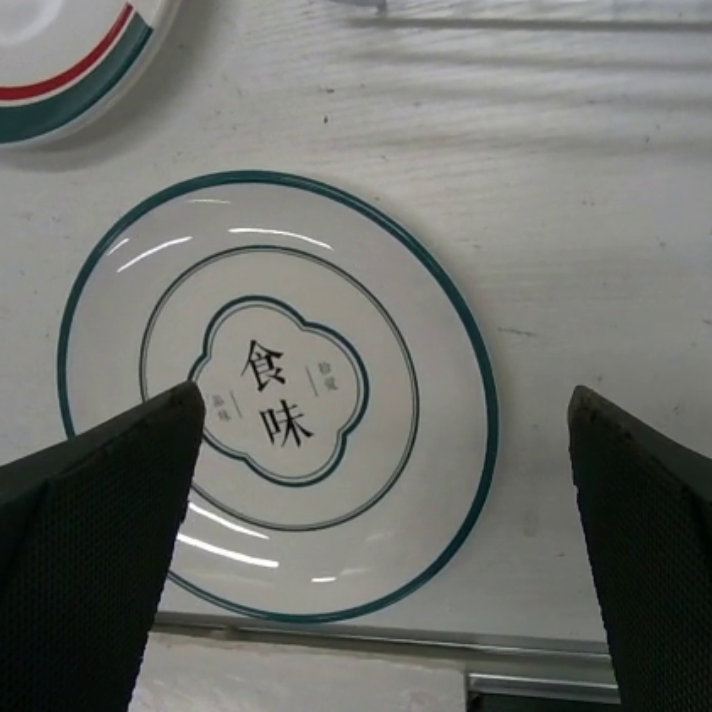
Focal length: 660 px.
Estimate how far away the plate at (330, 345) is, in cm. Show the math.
True size ≈ 19.9 cm
Edges: (149, 199), (420, 584)
Size in pixels = √((420 - 149)² + (584 - 199)²) = 471 px
Distance = focal length × true size / size in pixels = 660 × 19.9 / 471 = 27.9 cm
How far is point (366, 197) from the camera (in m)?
0.274
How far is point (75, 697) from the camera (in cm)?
9.3
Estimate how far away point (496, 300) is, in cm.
27.1
